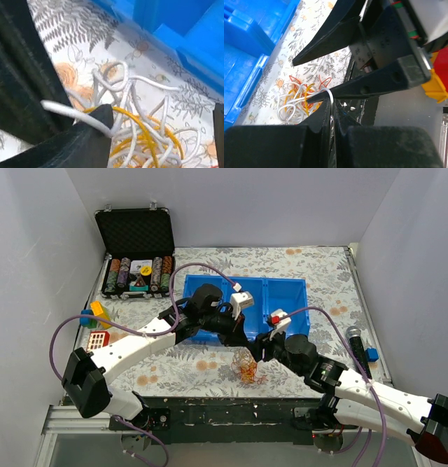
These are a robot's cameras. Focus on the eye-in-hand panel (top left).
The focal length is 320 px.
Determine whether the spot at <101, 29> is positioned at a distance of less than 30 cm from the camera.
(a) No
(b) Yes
a

